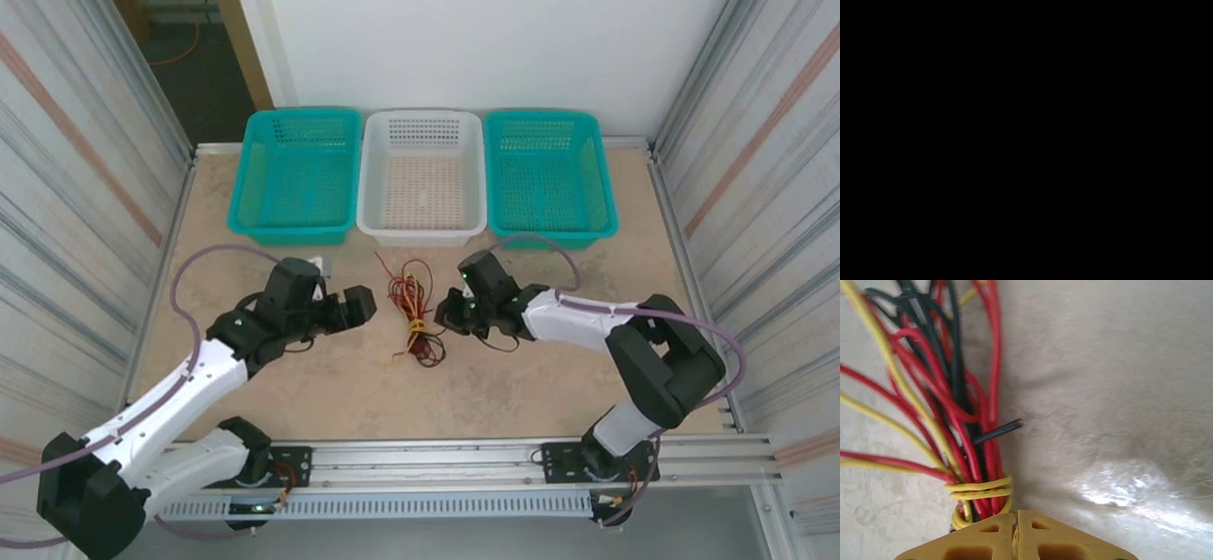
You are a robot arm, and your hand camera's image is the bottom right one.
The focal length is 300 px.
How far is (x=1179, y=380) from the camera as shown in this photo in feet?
0.314

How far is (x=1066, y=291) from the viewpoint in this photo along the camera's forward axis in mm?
112

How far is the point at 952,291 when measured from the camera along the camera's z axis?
0.123 meters

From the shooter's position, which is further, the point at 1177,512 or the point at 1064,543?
the point at 1177,512

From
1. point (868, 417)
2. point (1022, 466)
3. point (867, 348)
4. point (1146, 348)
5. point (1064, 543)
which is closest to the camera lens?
point (1064, 543)

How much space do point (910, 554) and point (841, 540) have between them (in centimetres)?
36.2

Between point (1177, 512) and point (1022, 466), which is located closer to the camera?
point (1177, 512)

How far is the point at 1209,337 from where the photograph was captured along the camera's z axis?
3.49 inches

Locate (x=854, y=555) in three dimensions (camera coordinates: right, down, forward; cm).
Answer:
(-19.6, 15.4, 32.9)

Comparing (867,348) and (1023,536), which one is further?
(867,348)

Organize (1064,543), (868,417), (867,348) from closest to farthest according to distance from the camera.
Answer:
1. (1064,543)
2. (867,348)
3. (868,417)

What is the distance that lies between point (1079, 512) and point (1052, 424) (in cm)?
3.9

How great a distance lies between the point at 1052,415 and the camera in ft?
0.418

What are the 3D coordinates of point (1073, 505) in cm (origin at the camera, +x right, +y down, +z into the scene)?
(2.0, 3.7, 13.0)

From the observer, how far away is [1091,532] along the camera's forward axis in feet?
0.418

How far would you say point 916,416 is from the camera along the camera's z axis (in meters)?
0.135

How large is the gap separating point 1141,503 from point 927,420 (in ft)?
0.296

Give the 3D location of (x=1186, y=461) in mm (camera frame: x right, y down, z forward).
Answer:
(53, 14, 99)

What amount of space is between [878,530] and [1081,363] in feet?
0.832

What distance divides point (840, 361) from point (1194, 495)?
0.271 m

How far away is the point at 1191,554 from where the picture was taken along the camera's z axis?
10.5 cm

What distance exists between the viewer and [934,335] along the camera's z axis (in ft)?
0.379

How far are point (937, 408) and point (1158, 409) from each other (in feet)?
0.280
